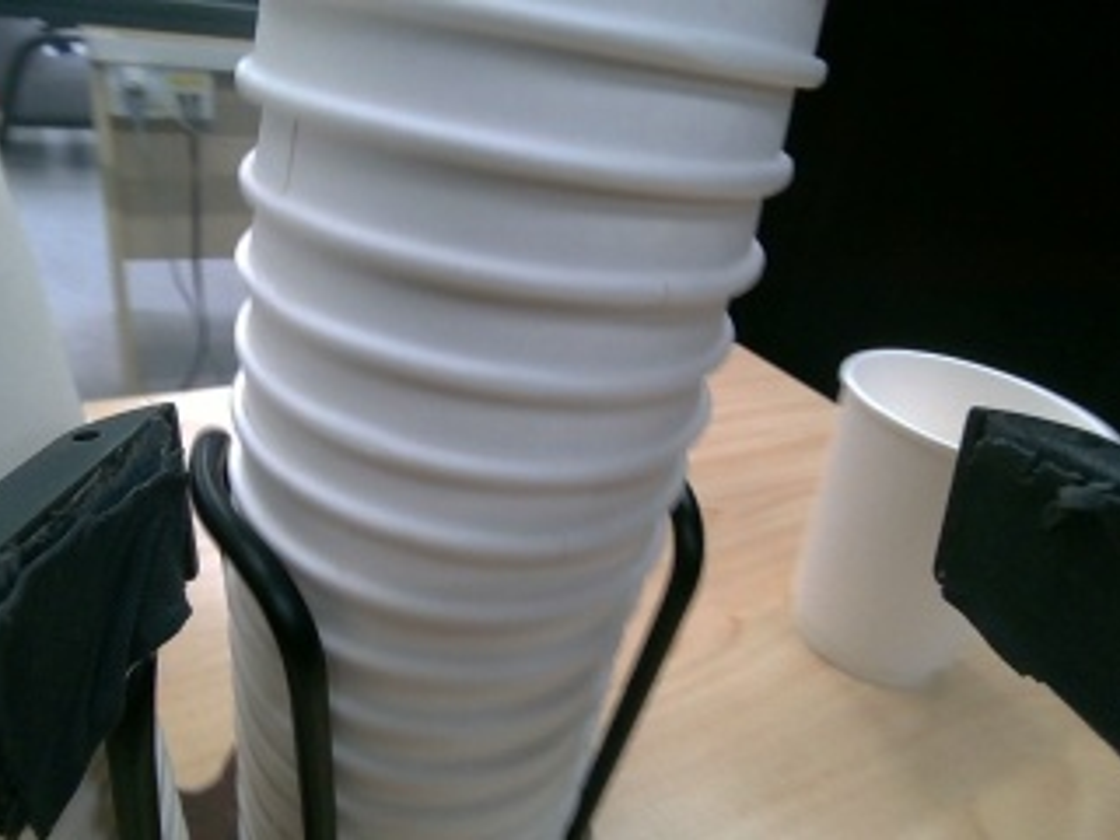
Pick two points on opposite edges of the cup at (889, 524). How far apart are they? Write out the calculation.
Real size ≈ 12.8 cm
Endpoints: (807, 641), (997, 373)
Apparent size = √((997 - 807)² + (641 - 373)²) = 329 px
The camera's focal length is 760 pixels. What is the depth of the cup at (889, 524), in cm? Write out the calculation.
Depth = focal length · real size / apparent size = 760 · 12.8 / 329 = 29.6 cm
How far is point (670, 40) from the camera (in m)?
0.085
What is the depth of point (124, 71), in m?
1.262
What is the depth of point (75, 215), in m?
2.595
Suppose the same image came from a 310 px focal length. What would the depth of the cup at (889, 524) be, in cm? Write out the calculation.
Depth = focal length · real size / apparent size = 310 · 12.8 / 329 = 12.1 cm
